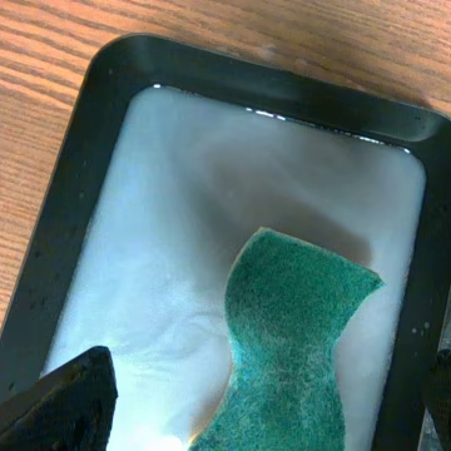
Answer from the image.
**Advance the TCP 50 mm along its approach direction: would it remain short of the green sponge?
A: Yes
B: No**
A

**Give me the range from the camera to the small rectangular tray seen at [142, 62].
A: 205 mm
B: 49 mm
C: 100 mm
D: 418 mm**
A

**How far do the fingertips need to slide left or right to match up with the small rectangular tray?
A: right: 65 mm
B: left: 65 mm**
B

